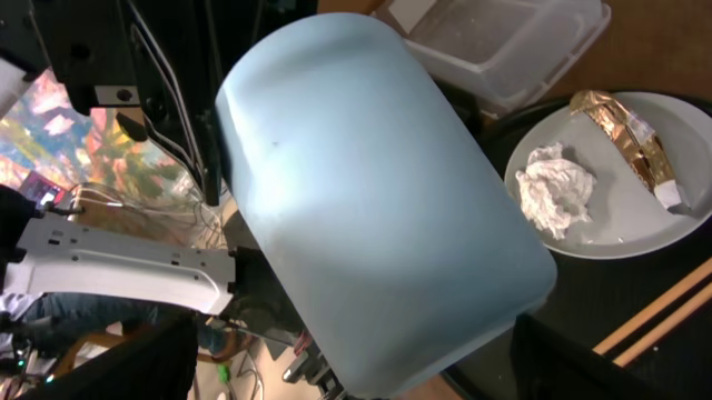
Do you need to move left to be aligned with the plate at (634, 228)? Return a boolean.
false
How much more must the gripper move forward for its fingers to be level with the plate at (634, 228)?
about 224 mm
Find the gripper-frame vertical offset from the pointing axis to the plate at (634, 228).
down 93 mm
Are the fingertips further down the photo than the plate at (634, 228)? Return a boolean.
true
